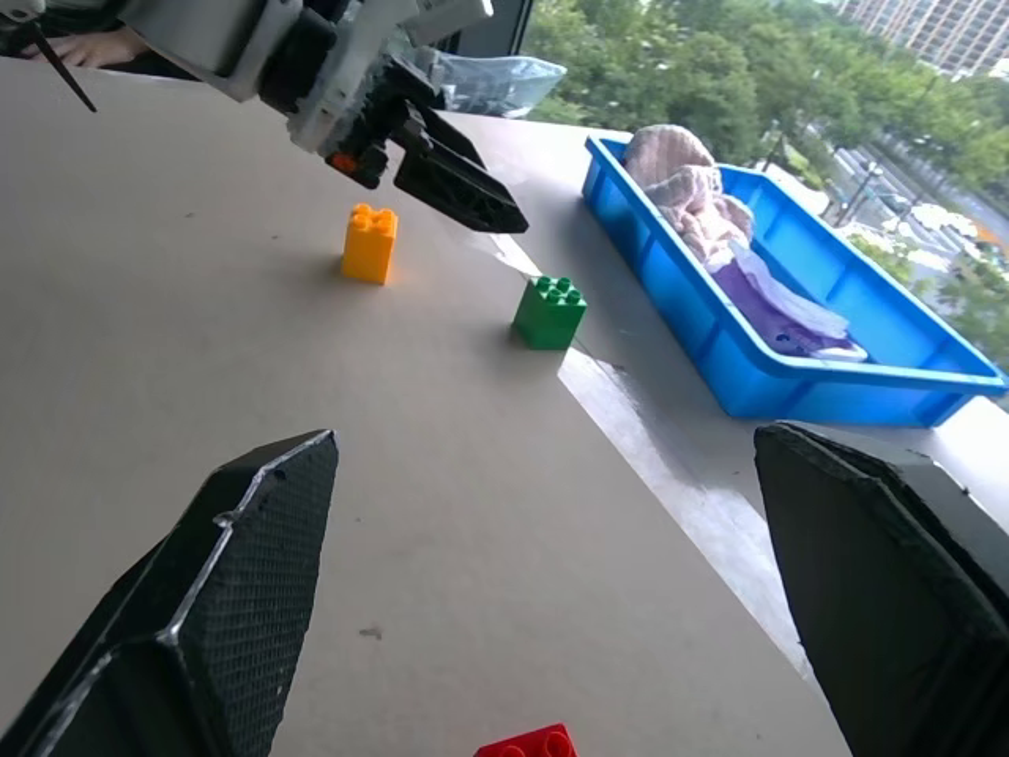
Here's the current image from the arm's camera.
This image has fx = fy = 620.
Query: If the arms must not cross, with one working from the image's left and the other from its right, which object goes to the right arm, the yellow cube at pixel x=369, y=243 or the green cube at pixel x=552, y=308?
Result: the green cube
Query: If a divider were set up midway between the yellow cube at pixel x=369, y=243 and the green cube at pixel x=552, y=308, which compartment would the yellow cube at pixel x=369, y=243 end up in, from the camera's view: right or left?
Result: left
